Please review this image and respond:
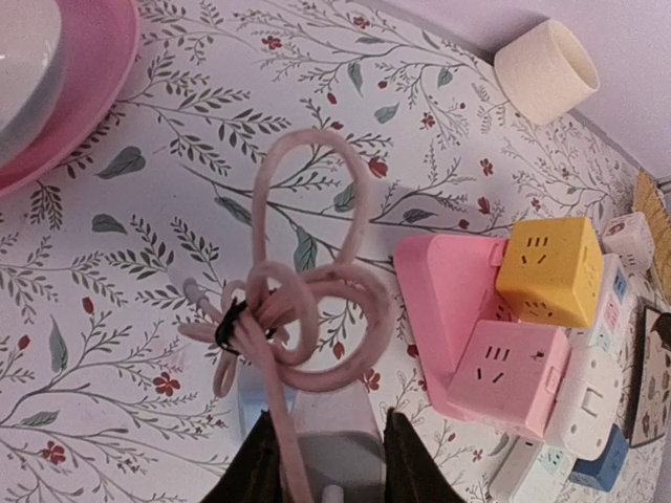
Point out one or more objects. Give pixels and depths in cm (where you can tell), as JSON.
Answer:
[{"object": "pink socket block", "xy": [446, 288], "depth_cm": 20.2}, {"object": "pink cord", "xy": [315, 304]}]

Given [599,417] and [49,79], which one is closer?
[49,79]

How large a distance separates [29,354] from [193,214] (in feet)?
0.442

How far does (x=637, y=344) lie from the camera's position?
1.251ft

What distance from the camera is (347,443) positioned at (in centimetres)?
7.4

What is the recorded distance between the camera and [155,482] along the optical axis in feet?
0.535

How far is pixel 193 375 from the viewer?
7.32 inches

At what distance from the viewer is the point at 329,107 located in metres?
0.250

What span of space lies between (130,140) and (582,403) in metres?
0.312

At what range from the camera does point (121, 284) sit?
179 mm

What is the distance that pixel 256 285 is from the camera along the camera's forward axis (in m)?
0.122

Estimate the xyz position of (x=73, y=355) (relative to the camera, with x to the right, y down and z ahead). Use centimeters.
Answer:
(-14.8, 6.2, 16.1)

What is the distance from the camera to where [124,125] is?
0.193 metres

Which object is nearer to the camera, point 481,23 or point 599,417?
point 599,417

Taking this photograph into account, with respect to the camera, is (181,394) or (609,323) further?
(609,323)

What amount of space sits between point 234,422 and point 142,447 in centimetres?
5.9

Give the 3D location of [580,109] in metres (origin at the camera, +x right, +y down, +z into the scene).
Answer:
(0.367, -0.204, 0.416)

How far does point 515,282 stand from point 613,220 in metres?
0.303
